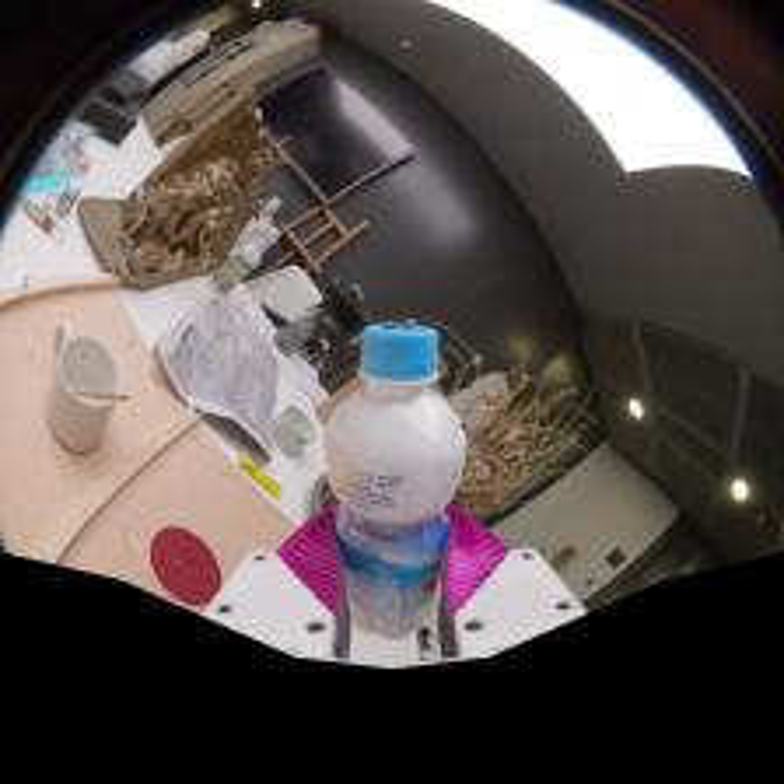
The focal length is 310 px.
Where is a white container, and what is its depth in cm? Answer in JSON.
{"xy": [397, 449], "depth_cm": 9.5}
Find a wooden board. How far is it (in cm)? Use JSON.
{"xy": [190, 484], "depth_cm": 30.4}
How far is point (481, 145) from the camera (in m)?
1.994
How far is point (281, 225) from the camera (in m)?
2.005
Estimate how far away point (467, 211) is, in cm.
220.5
